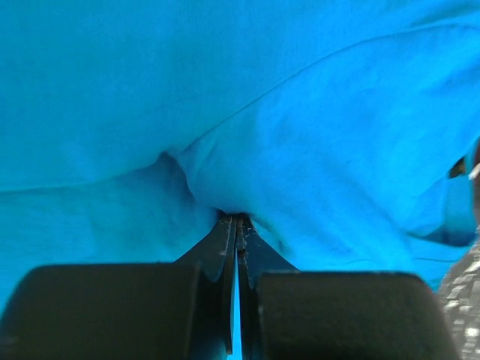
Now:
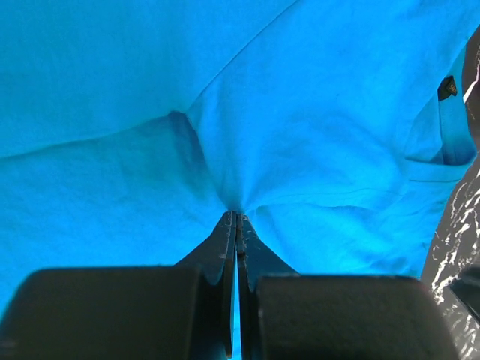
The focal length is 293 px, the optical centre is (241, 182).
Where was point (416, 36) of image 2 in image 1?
[438, 114]
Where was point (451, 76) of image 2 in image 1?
[462, 157]
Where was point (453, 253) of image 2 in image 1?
hidden
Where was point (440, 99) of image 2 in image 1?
[448, 178]
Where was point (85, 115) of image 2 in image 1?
[54, 157]
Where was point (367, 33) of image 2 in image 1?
[390, 104]
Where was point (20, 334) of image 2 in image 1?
on the gripper
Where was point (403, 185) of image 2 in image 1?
[402, 262]
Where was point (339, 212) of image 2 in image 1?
hidden
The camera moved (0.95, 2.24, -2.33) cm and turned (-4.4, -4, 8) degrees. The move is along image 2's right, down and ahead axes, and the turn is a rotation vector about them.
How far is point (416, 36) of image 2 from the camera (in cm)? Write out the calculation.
Same point in image 1: (438, 114)
Lens distortion: small
With the camera's turn undone = (438, 114) rotated by (4.4, 4, -8) degrees = (461, 55)
Parallax in x = 461 - 416 = 45 px
Pixels from centre = 461 - 241 = 220 px
Depth = (focal length × move right - pixels from centre × move ahead) / parallax = (293 × 0.95 - 220 × (-2.33)) / 45 = (278.35 - (-512.6)) / 45 = 790.95 / 45 = 17.6 cm
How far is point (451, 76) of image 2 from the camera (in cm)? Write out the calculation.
Same point in image 1: (462, 157)
Lens distortion: small
With the camera's turn undone = (462, 157) rotated by (4.4, 4, -8) degrees = (492, 98)
Parallax in x = 492 - 451 = 41 px
Pixels from centre = 492 - 241 = 251 px
Depth = (focal length × move right - pixels from centre × move ahead) / parallax = (293 × 0.95 - 251 × (-2.33)) / 41 = (278.35 - (-584.83)) / 41 = 863.18 / 41 = 21.1 cm
